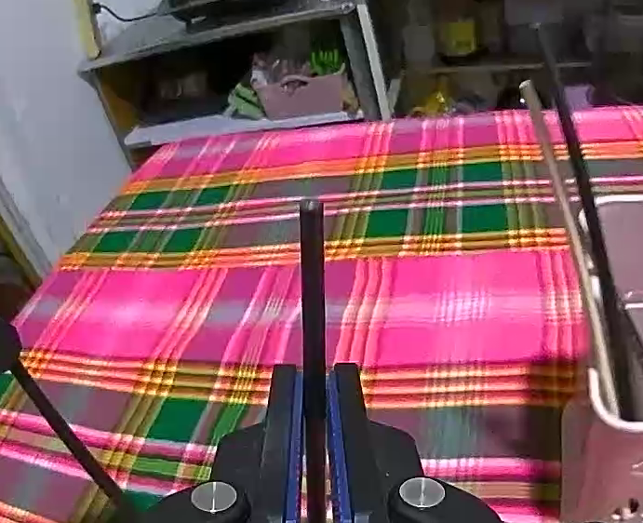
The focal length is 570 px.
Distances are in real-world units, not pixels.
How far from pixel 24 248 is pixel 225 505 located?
5.086 ft

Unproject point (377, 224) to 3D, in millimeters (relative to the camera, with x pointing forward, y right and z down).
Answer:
(480, 47, -31)

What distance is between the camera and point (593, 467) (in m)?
0.21

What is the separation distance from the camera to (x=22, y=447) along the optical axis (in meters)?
0.37

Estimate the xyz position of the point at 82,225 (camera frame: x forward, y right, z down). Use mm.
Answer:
(1464, -650, -94)

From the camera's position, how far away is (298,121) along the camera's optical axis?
134.7 centimetres

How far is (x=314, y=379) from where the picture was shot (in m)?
0.12

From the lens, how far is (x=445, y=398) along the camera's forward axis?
0.33 meters

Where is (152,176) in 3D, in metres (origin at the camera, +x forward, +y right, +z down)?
(0.672, -0.206, -0.103)

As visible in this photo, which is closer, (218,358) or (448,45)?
(218,358)

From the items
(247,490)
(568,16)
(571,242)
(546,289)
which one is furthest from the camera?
(568,16)

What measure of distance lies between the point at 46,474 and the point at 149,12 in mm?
1523

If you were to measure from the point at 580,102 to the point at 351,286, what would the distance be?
3.848ft

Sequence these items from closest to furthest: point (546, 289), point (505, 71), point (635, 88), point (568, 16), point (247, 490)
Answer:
point (247, 490) < point (546, 289) < point (635, 88) < point (568, 16) < point (505, 71)

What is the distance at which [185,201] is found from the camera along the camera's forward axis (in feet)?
1.97

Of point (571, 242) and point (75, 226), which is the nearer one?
point (571, 242)

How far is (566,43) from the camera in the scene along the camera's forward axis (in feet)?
4.52

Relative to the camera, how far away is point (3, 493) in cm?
34.2

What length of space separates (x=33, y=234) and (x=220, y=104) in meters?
0.60

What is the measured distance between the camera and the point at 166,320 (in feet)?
1.48

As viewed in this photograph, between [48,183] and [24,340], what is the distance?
99.5 centimetres

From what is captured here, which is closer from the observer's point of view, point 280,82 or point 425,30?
point 280,82

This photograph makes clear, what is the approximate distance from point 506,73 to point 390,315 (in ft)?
4.36
